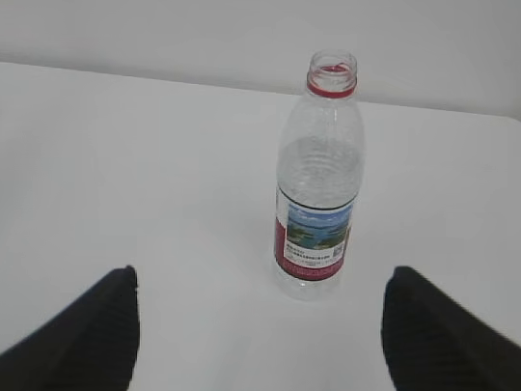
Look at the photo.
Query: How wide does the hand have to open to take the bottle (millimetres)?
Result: 59 mm.
